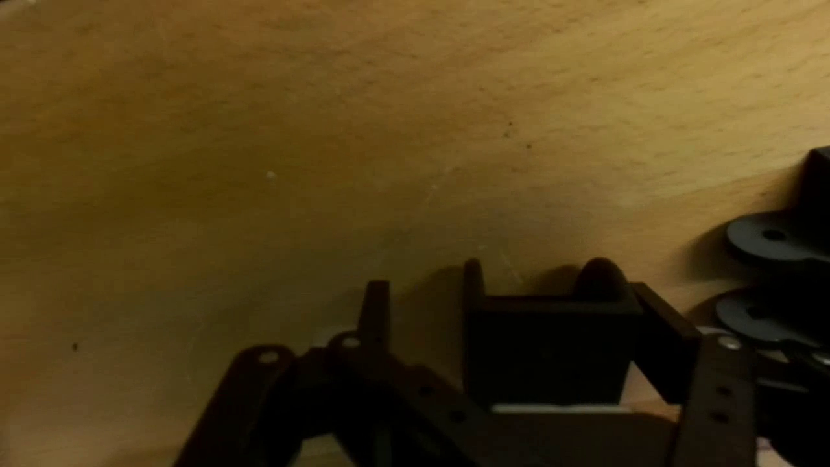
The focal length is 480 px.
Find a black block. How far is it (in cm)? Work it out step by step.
Position in the image: (551, 351)
Opposite edges: (462, 333), (638, 335)
Size in the image = √((638 - 462)² + (335 - 333)²) = 176 px
Real size ≈ 5.0 cm
Distance = focal length × real size / size in the image = 480 × 5.0 / 176 = 13.6 cm
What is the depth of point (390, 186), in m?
0.156
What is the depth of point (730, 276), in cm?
16.9
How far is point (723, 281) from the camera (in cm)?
17.0
